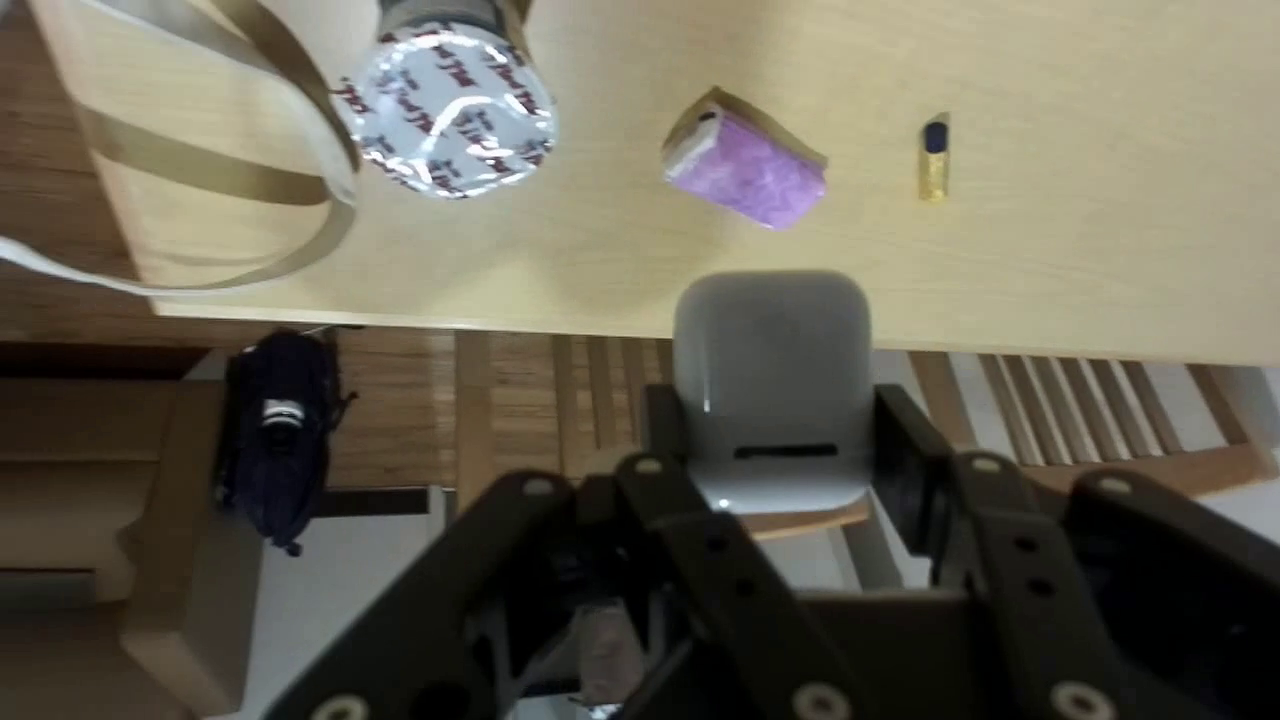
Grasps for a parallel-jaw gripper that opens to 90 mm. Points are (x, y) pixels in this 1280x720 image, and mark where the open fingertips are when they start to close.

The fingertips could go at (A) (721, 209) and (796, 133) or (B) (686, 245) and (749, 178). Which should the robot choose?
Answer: A

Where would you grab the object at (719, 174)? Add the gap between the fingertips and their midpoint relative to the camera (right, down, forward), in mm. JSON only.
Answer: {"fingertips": [[695, 201], [776, 112]], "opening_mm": 87, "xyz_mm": [61, -139, 506]}

